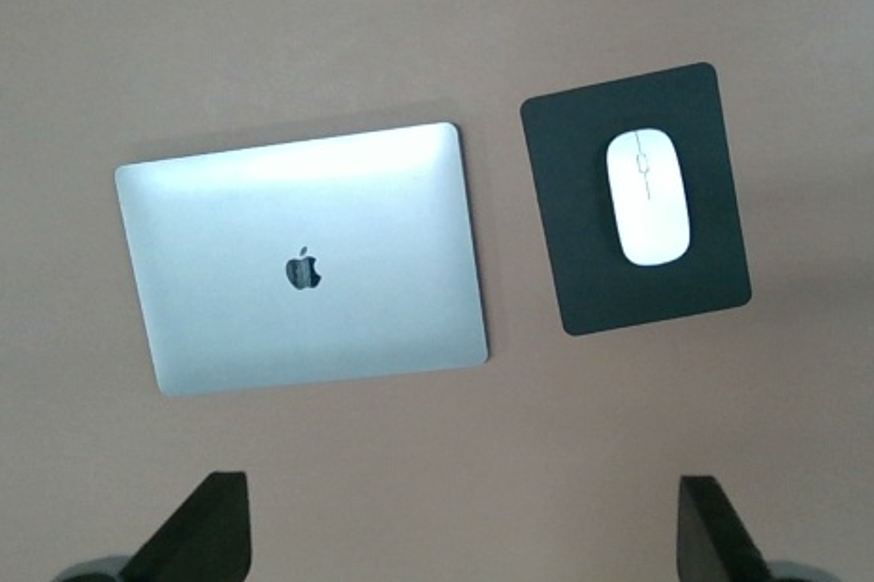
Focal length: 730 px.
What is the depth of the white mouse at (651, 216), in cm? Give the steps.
Actual span ≈ 11.1 cm
Opposite edges: (637, 131), (660, 265)
Span in the image = √((660 - 637)² + (265 - 131)²) = 136 px
Depth = focal length × actual span / span in the image = 730 × 11.1 / 136 = 59.6 cm
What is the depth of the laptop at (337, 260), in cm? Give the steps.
Actual span ≈ 30.5 cm
Opposite edges: (137, 287), (471, 242)
Span in the image = √((471 - 137)² + (287 - 242)²) = 337 px
Depth = focal length × actual span / span in the image = 730 × 30.5 / 337 = 66.1 cm
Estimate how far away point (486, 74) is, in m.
0.614
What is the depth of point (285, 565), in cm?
69.2
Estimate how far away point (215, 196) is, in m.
0.634
